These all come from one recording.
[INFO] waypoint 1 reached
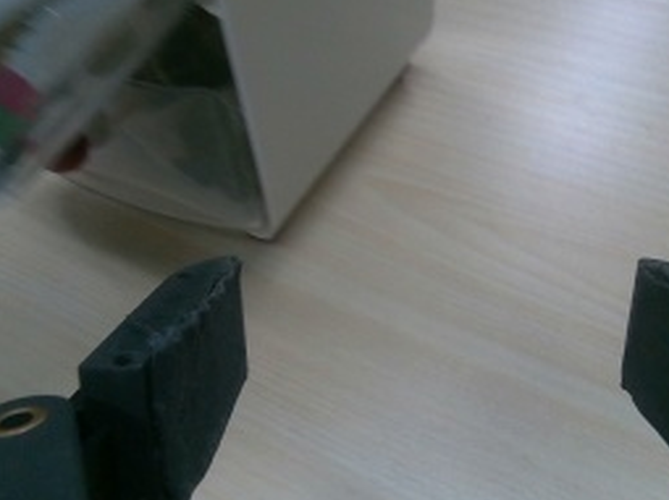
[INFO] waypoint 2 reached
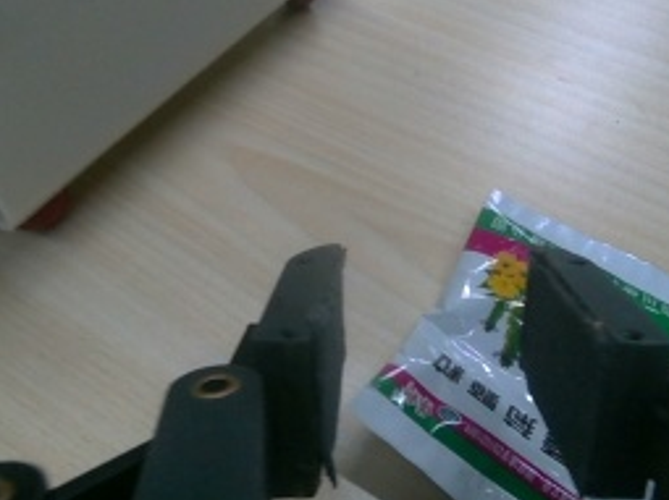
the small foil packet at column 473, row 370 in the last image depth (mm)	120
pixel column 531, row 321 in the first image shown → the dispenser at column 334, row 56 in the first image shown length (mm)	118
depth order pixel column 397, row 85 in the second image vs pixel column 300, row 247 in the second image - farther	pixel column 397, row 85 in the second image
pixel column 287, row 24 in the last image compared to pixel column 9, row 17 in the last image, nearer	pixel column 9, row 17 in the last image
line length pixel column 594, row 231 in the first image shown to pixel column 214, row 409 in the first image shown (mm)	185
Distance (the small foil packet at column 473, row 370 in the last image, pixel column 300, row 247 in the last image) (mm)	55
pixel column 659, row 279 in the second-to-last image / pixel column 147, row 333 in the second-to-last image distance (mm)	77
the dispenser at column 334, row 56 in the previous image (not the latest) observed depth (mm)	204
